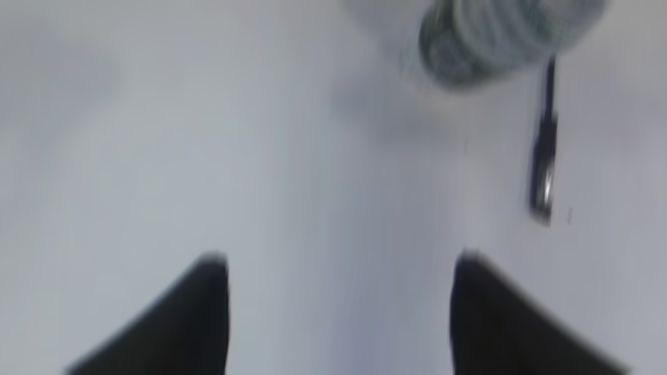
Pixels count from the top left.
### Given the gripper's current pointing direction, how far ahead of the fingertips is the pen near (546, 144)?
About 24.4 cm

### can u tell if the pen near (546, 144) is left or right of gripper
Right

